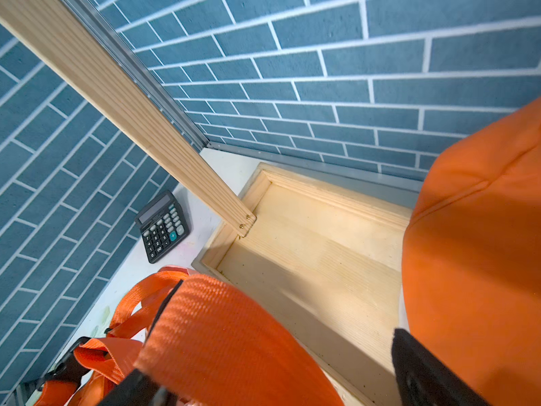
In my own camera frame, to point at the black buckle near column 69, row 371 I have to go down.
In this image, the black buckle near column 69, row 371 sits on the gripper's left.
